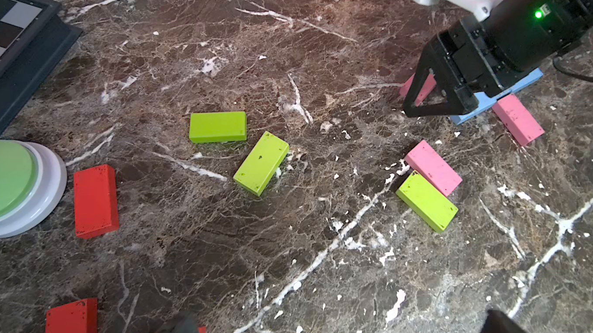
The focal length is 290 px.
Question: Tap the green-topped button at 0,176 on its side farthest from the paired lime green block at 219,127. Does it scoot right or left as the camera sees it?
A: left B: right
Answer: B

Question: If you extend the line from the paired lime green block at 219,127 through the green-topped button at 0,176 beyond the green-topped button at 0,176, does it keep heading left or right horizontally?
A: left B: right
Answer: A

